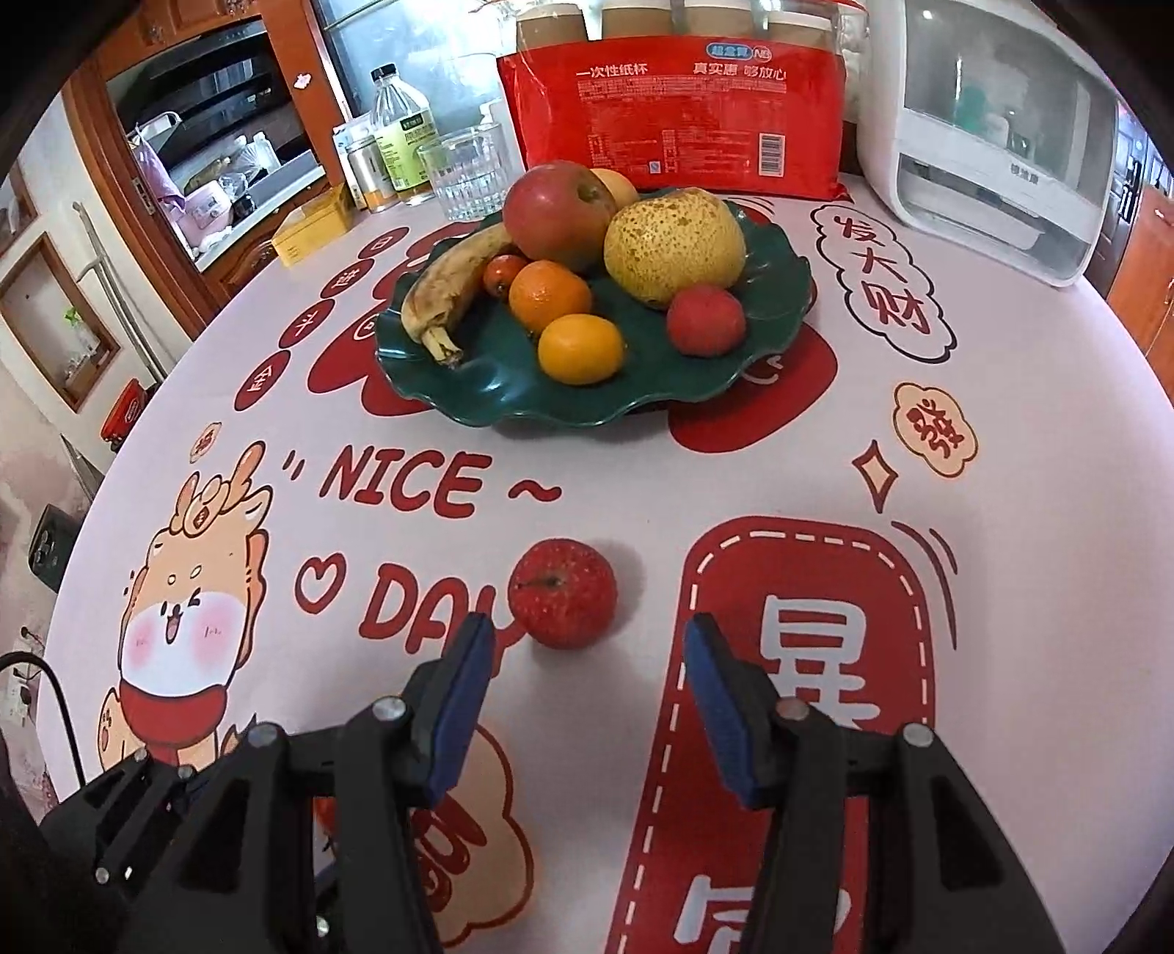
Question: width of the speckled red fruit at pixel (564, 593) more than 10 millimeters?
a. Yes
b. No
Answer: a

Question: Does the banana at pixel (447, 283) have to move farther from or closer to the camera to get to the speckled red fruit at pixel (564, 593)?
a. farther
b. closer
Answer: b

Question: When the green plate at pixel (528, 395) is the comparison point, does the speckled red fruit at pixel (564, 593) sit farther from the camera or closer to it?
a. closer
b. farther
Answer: a

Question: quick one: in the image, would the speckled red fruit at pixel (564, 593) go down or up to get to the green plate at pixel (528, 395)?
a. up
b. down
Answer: a

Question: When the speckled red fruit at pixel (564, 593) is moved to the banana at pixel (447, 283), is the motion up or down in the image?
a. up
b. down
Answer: a

